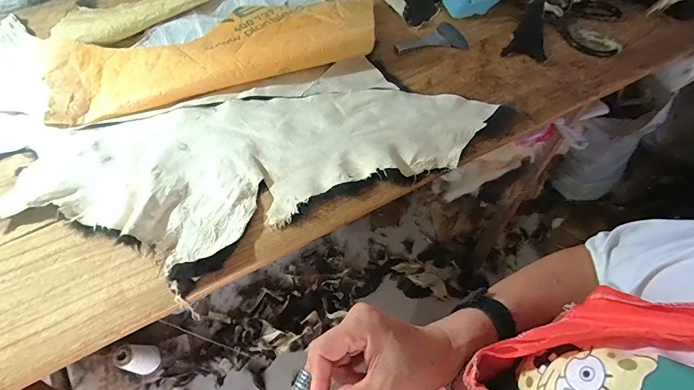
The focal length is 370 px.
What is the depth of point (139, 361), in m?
1.157
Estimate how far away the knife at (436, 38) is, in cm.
69.9
